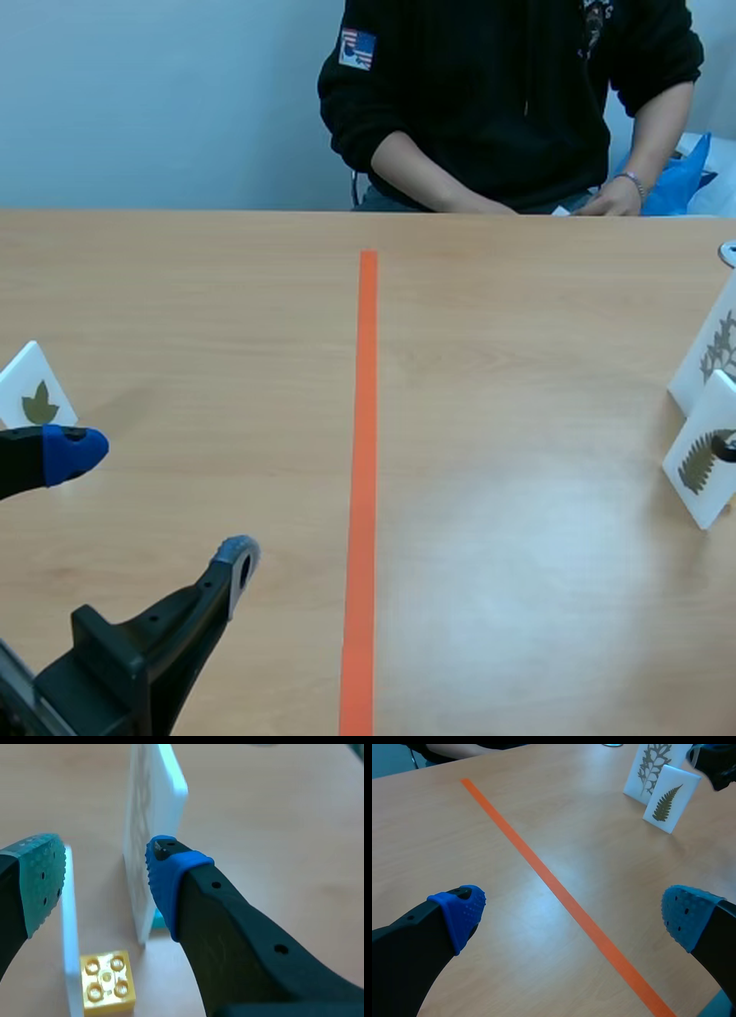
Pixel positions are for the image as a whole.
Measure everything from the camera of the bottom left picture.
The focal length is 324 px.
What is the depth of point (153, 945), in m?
0.24
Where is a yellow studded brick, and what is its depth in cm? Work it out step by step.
Location: (109, 982)
Opposite edges: (102, 953), (111, 1013)
Span in the image = sqrt((111 - 102)^2 + (1013 - 953)^2) = 61 px
Physical span: about 3.6 cm
Depth = focal length * physical span / span in the image = 324 * 3.6 / 61 = 19.1 cm
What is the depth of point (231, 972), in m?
0.07
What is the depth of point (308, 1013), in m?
0.04
